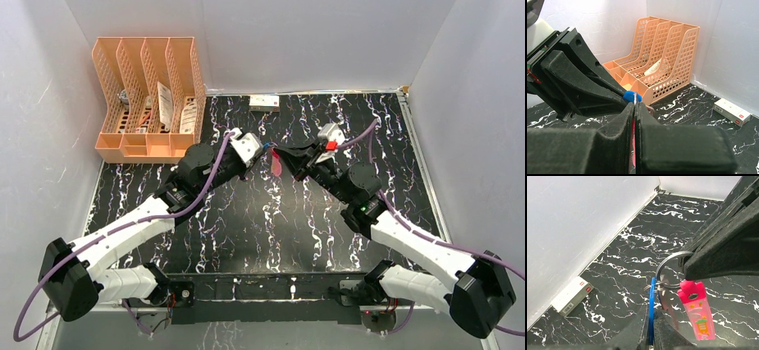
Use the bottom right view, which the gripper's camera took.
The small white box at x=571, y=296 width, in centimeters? That'd be about 6.1 cm.
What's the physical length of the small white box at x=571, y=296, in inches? I make the small white box at x=571, y=296 about 4.3 in.
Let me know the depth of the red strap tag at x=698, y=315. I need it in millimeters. I'd estimate 142 mm.
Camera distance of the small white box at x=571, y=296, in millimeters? Estimated at 545 mm.
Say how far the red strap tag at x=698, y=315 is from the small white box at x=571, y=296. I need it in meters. About 0.480 m.
